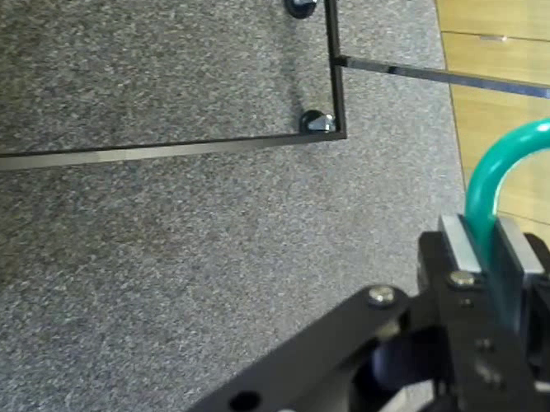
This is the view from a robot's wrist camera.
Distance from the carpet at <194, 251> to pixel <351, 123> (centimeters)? Approx. 75.7 centimeters
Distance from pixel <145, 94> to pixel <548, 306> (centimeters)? Approx. 131.1 centimeters
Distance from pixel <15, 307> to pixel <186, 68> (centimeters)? Approx. 63.8 centimeters
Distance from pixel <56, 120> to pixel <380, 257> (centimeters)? Approx. 153.6 centimeters
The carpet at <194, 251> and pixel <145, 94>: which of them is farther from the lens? The carpet at <194, 251>
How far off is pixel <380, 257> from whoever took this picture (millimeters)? Approx. 2403 millimeters
